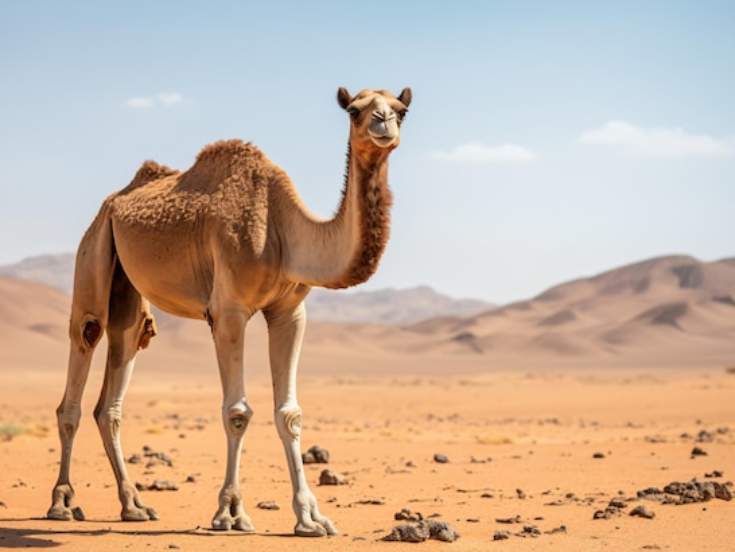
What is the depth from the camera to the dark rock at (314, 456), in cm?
1569.5
